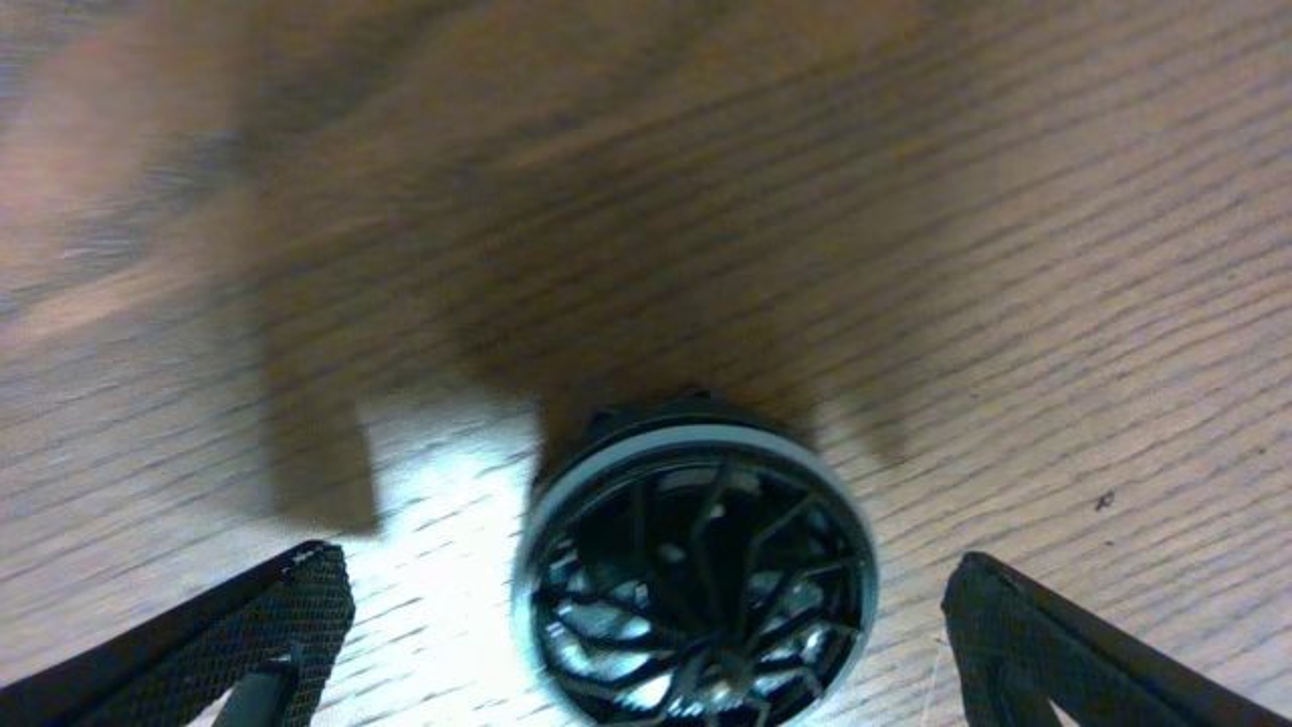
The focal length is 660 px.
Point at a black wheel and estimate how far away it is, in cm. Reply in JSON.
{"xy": [697, 578], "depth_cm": 8.6}
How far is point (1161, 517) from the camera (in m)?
0.119
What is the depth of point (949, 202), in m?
0.100
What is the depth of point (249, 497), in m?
0.103
